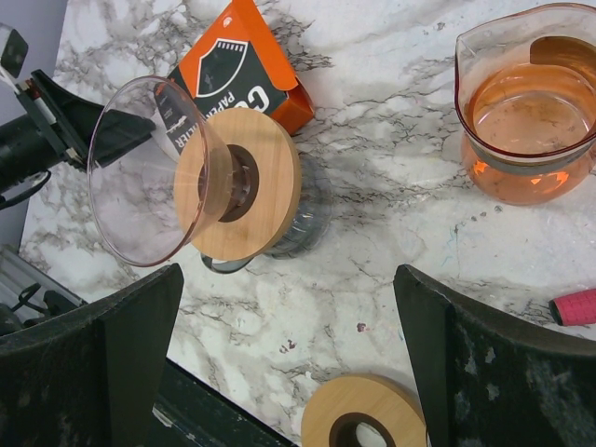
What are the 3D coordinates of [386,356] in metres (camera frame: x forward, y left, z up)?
(0.325, -0.077, -0.116)

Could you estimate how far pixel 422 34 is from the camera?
1.059 feet

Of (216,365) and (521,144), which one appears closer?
(521,144)

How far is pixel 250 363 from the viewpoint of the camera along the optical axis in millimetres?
398

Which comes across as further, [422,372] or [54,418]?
[422,372]

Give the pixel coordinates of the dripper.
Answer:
(185, 176)

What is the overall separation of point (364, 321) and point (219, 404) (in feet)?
0.685

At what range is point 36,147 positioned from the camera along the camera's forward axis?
0.364 m

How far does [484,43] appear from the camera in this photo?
7.49 inches

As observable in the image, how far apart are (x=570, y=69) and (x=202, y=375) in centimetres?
44.2

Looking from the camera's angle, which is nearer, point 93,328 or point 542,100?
point 93,328

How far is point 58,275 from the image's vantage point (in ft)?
1.963

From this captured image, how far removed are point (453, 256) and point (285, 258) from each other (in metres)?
0.163

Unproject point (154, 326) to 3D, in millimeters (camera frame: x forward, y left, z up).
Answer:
(121, 49, -34)

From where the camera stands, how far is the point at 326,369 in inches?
13.90

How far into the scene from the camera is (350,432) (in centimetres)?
32.9

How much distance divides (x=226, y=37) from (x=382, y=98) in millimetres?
166

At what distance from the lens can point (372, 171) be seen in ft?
1.114
